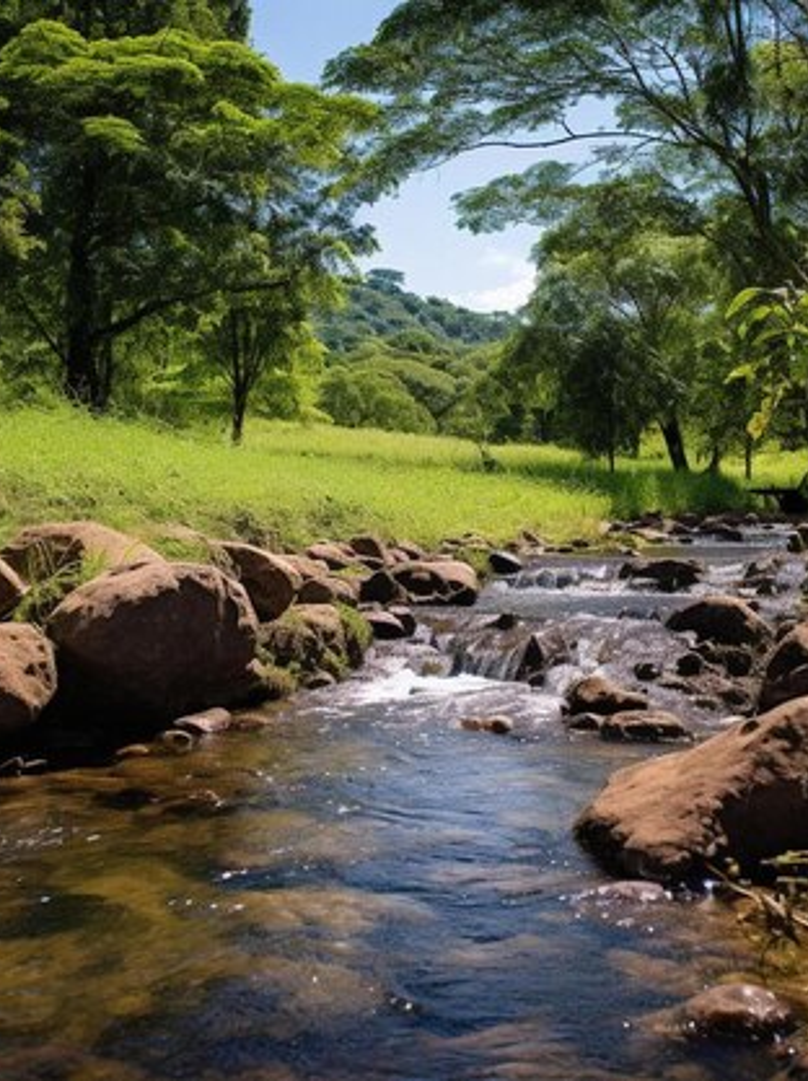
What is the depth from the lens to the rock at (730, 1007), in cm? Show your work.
Opposite edges: (681, 1008), (794, 1016)
Real size across the line of sight ≈ 32.5 cm
Apparent size = sqrt((794 - 681)^2 + (1016 - 1008)^2) = 113 px
Focal length ≈ 1010 px
Distance = focal length * real size / apparent size = 1010 * 32.5 / 113 = 290.5 cm
